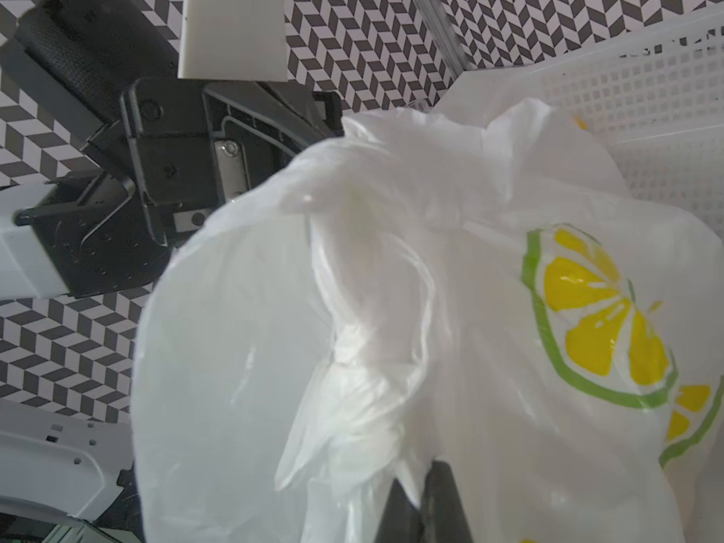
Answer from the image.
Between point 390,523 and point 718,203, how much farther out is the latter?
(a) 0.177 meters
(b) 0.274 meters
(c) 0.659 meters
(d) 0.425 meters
b
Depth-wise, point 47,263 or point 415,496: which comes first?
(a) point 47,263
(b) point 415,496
b
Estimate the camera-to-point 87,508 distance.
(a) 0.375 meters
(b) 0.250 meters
a
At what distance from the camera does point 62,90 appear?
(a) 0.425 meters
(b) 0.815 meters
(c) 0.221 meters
c
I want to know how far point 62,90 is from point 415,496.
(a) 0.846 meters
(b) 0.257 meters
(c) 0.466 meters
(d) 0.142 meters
b
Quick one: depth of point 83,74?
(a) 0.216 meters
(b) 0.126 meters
a
